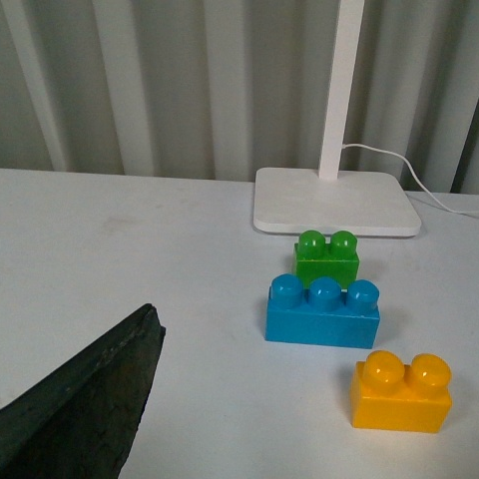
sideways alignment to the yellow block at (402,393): Right by 7.0 centimetres
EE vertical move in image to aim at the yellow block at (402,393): Down
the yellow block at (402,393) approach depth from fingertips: 10.3 centimetres
